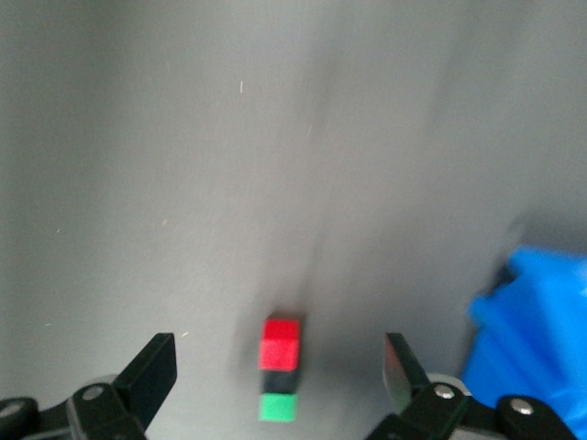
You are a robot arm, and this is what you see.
estimated 3D distance, the red cube at column 282, row 342 to the black cube at column 280, row 379 - 8.1 cm.
the red cube at column 282, row 342 distance to camera - 34.9 cm.
depth of point column 272, row 252 - 35.6 cm.
spatial distance point column 548, row 24 to the green cube at column 277, row 407 - 44.7 cm.
